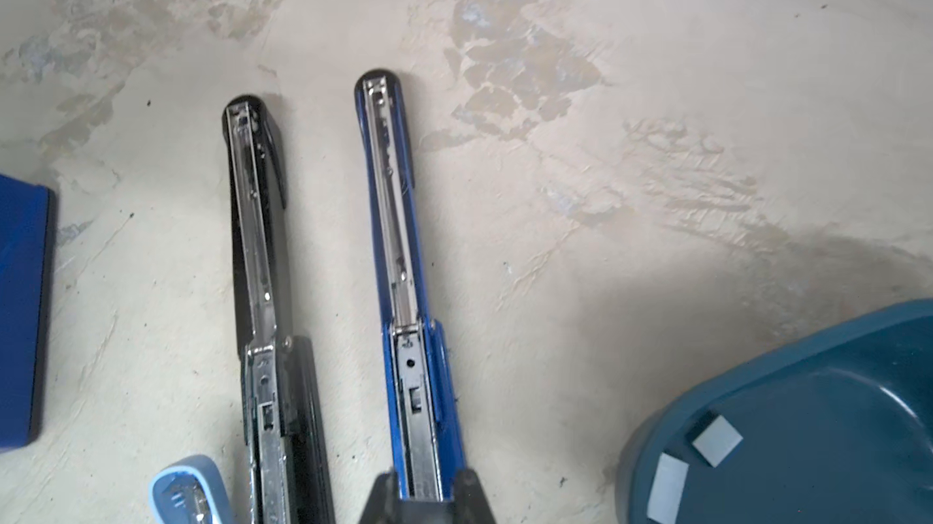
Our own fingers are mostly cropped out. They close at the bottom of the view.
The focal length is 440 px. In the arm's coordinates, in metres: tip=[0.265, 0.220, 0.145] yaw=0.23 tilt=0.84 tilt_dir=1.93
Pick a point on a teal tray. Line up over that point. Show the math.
Teal tray: at (756, 367)
Spot straight below the gripper: (420, 504)
Error right in the image ≈ 0.107 m
Error up in the image ≈ 0.032 m
Image right, in the arm's axes = (cos(yaw), sin(yaw)) = (cos(0.23), sin(0.23)) = (0.974, 0.228)
Image up, in the arm's axes = (-sin(yaw), cos(yaw)) = (-0.228, 0.974)
Move = error right × image right + error up × image up = 0.107 × (0.974, 0.228) + 0.032 × (-0.228, 0.974) = (0.097, 0.056) m
Goal = tip + move = (0.265, 0.220) + (0.097, 0.056) = (0.362, 0.276) m
Length of the move = √(0.097² + 0.056²) = 0.112 m
Lined up before the move (within 0.02 m)? 0.112 ≥ 0.02, so no
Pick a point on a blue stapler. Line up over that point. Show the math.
Blue stapler: at (391, 190)
Spot straight below the gripper: (420, 504)
Error right in the image ≈ -0.030 m
Error up in the image ≈ 0.123 m
Image right, in the arm's axes = (cos(yaw), sin(yaw)) = (cos(0.23), sin(0.23)) = (0.974, 0.228)
Image up, in the arm's axes = (-sin(yaw), cos(yaw)) = (-0.228, 0.974)
Move = error right × image right + error up × image up = -0.030 × (0.974, 0.228) + 0.123 × (-0.228, 0.974) = (-0.057, 0.113) m
Goal = tip + move = (0.265, 0.220) + (-0.057, 0.113) = (0.208, 0.333) m
Length of the move = √((-0.057)² + 0.113²) = 0.127 m
Lined up before the move (within 0.02 m)? 0.127 ≥ 0.02, so no
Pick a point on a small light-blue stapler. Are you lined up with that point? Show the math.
Small light-blue stapler: at (195, 510)
Spot straight below the gripper: (420, 504)
Error right in the image ≈ -0.121 m
Error up in the image ≈ -0.019 m
Image right, in the arm's axes = (cos(yaw), sin(yaw)) = (cos(0.23), sin(0.23)) = (0.974, 0.228)
Image up, in the arm's axes = (-sin(yaw), cos(yaw)) = (-0.228, 0.974)
Move = error right × image right + error up × image up = -0.121 × (0.974, 0.228) + (-0.019) × (-0.228, 0.974) = (-0.114, -0.046) m
Goal = tip + move = (0.265, 0.220) + (-0.114, -0.046) = (0.151, 0.174) m
Length of the move = √((-0.114)² + (-0.046)²) = 0.123 m
Lined up (within 0.02 m)? 0.123 ≥ 0.02, so no
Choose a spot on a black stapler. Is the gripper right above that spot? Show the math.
Black stapler: at (257, 220)
Spot straight below the gripper: (420, 504)
Error right in the image ≈ -0.103 m
Error up in the image ≈ 0.112 m
Image right, in the arm's axes = (cos(yaw), sin(yaw)) = (cos(0.23), sin(0.23)) = (0.974, 0.228)
Image up, in the arm's axes = (-sin(yaw), cos(yaw)) = (-0.228, 0.974)
Move = error right × image right + error up × image up = -0.103 × (0.974, 0.228) + 0.112 × (-0.228, 0.974) = (-0.126, 0.086) m
Goal = tip + move = (0.265, 0.220) + (-0.126, 0.086) = (0.139, 0.306) m
Length of the move = √((-0.126)² + 0.086²) = 0.153 m
Lined up (within 0.02 m)? 0.153 ≥ 0.02, so no
